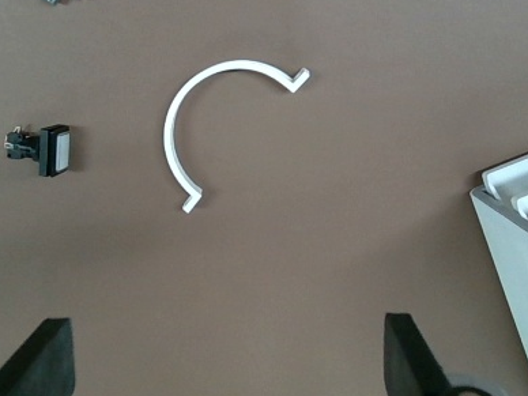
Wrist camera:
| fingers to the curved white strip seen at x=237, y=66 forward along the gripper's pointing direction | 40.1 centimetres |
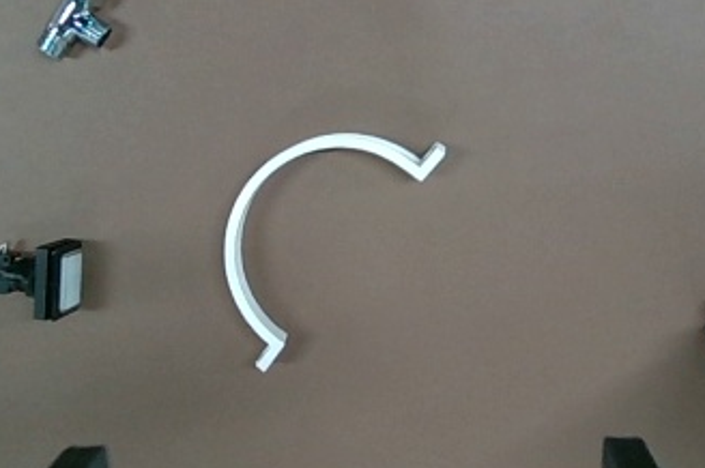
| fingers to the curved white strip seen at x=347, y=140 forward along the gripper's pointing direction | 41.5 centimetres |
